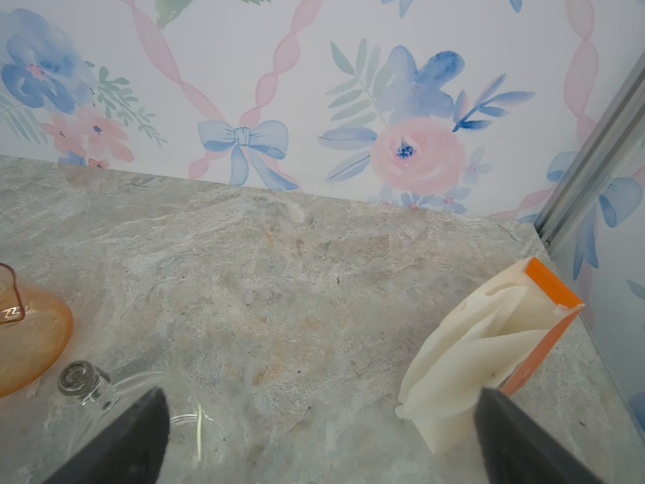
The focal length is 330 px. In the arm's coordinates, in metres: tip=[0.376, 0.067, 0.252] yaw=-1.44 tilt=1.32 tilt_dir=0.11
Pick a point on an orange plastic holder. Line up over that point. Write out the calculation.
Orange plastic holder: pixel (554, 294)
Spot straight below the gripper: below the picture
Error right in the picture ≈ 0.207 m
Error up in the picture ≈ 0.128 m
Picture right, in the arm's axes = (cos(yaw), sin(yaw)) = (cos(-1.44), sin(-1.44)) = (0.130, -0.991)
Picture up, in the arm's axes = (-sin(yaw), cos(yaw)) = (0.991, 0.130)
Move = error right × picture right + error up × picture up = 0.207 × (0.130, -0.991) + 0.128 × (0.991, 0.130) = (0.154, -0.188) m
Target = tip + move = (0.376, 0.067) + (0.154, -0.188) = (0.530, -0.121) m
Length of the move = √(0.154² + (-0.188)²) = 0.243 m
Already lined up (within 0.02 m)? 0.243 ≥ 0.02, so no
